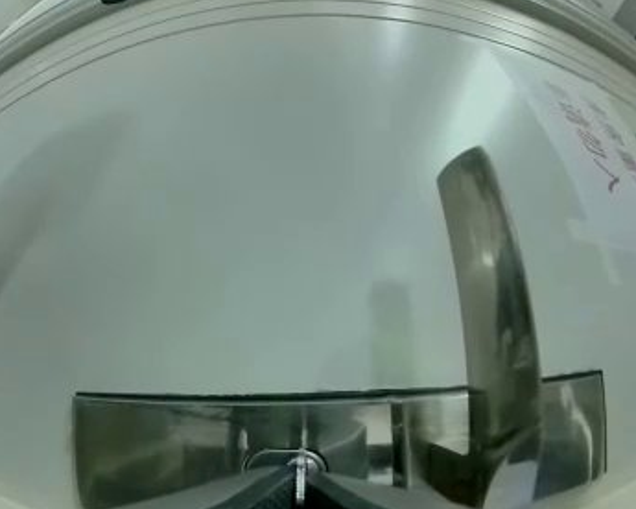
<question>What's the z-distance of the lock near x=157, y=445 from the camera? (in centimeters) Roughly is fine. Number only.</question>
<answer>10</answer>
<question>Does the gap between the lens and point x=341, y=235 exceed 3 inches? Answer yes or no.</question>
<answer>yes</answer>
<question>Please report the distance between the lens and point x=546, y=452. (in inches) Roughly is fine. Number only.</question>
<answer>4</answer>
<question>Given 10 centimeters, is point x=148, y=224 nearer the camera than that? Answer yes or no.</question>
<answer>no</answer>
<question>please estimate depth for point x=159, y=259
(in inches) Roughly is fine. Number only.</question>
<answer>6</answer>
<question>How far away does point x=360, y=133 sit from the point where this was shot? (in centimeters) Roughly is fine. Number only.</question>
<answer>21</answer>
